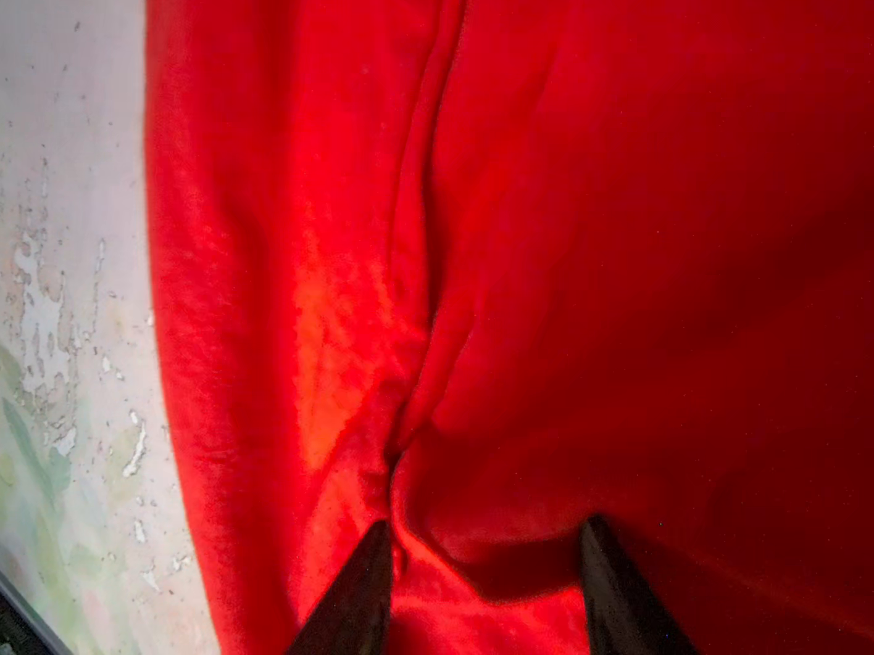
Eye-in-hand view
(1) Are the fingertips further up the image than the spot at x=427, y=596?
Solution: yes
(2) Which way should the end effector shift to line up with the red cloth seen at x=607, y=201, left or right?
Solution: right
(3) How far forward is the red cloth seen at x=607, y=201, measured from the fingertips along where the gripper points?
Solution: about 16mm
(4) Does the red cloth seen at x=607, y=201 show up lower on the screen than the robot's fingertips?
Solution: no
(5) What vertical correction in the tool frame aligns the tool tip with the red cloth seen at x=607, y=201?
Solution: up by 67mm
